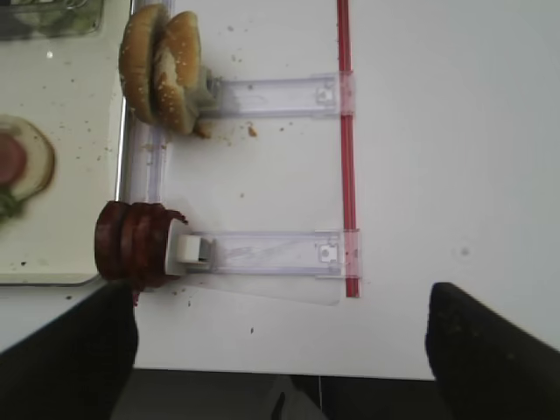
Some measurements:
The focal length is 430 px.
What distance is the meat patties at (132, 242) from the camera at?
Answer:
Around 288 mm.
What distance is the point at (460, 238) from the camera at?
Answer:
Around 328 mm.
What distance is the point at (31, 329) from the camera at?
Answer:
Around 349 mm.
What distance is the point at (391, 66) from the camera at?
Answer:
Around 365 mm.
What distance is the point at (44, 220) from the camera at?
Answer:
Around 365 mm.
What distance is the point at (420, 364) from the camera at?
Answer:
Around 313 mm.
